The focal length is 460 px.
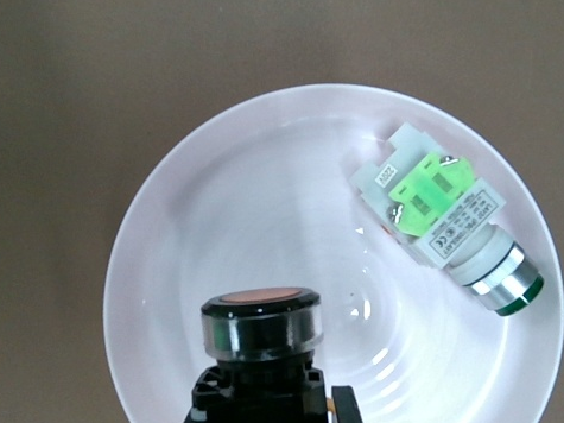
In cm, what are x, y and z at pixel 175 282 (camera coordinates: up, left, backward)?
(-3.1, 4.6, -20.0)

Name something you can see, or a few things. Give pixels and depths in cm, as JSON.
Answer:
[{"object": "orange switch", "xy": [260, 347], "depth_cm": 12.4}, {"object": "green-and-white component", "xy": [447, 219], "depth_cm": 17.0}, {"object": "pink plate", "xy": [223, 228], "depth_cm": 20.0}]

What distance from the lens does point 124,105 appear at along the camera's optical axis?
0.693 feet

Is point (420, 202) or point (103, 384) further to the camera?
point (103, 384)

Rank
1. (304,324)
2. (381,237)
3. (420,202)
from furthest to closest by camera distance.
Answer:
1. (381,237)
2. (420,202)
3. (304,324)

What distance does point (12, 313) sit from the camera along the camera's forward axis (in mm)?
208

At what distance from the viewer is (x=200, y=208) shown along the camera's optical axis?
0.658 ft

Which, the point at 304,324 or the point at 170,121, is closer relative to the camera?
the point at 304,324

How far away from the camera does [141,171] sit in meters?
0.209

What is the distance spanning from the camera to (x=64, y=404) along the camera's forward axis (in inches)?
8.04

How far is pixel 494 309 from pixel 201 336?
0.402ft

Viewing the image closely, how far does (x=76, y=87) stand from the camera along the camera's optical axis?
21.3cm

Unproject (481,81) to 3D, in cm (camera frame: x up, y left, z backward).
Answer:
(5.7, -8.8, -20.1)

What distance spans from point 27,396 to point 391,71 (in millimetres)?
217

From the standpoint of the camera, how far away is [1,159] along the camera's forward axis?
213 millimetres

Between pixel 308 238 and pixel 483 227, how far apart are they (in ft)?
0.234

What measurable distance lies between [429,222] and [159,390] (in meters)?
0.131

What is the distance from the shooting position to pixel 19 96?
214 millimetres
